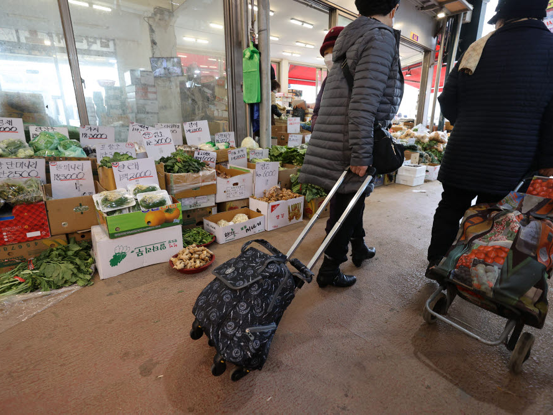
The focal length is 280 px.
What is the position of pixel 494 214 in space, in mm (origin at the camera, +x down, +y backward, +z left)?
(36, -1512, -1176)

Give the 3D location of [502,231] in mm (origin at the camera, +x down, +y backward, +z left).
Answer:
(121, -1410, -1141)

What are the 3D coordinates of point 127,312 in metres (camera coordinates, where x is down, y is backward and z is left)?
(0.70, -1.89, 0.99)

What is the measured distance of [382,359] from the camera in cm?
155

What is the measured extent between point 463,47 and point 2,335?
1167cm

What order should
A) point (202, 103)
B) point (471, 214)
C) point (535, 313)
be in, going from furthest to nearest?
point (202, 103) > point (471, 214) > point (535, 313)

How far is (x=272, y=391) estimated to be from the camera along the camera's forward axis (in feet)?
4.51

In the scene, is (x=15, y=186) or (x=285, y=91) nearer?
(x=15, y=186)

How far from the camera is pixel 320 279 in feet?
7.08

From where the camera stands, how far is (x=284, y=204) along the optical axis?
3.29 meters

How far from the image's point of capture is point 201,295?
1.47 meters

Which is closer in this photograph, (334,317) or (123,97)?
(334,317)

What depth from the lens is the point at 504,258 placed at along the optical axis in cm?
132

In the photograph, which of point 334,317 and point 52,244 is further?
point 52,244

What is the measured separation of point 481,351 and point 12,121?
14.4 ft

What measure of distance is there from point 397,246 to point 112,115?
393 cm

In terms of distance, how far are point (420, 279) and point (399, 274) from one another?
165 millimetres

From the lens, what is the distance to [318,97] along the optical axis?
2217 millimetres

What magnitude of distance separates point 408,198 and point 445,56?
6.89 m

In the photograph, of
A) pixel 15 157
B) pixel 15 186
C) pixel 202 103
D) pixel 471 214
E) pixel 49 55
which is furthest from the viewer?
pixel 202 103

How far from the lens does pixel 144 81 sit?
400 cm

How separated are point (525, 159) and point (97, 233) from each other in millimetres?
3103

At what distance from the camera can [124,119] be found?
3924 mm
